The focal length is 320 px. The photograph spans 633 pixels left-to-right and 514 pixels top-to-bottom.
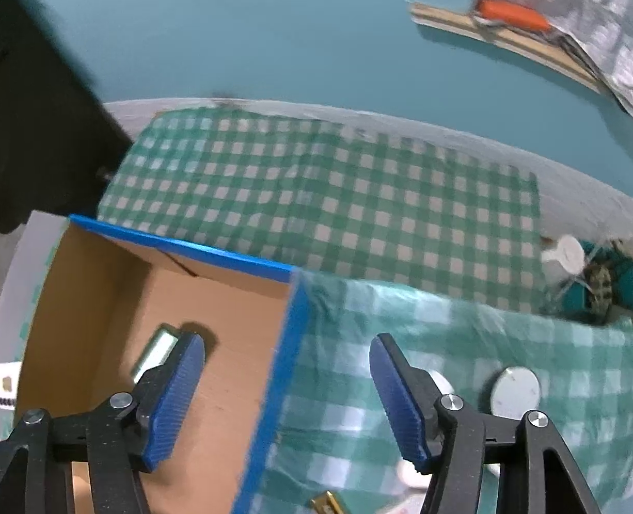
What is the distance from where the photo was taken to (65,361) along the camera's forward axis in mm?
238

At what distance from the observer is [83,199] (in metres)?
0.94

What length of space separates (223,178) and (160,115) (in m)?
0.36

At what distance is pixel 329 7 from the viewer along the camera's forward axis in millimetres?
472

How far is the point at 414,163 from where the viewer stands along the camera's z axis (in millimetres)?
728

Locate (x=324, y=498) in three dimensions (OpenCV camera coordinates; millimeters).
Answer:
(13, 219, 229)

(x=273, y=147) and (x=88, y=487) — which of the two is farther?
(x=273, y=147)

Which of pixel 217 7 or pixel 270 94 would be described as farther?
pixel 270 94

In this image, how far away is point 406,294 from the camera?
0.30m

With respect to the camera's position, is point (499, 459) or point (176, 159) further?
point (176, 159)

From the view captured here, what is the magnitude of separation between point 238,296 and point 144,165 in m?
0.72

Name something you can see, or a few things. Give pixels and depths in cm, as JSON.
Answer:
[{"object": "round silver disc", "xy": [515, 391], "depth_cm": 23.0}, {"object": "green checkered cloth", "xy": [325, 193], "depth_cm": 71.0}]

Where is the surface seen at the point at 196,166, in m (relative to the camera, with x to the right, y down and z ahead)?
(-0.324, -0.248, 0.801)

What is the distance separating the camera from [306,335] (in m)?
0.29

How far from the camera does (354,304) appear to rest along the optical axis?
29.6cm

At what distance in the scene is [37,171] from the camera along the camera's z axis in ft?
2.30

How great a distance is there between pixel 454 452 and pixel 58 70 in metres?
1.20

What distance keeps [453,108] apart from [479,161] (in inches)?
6.35
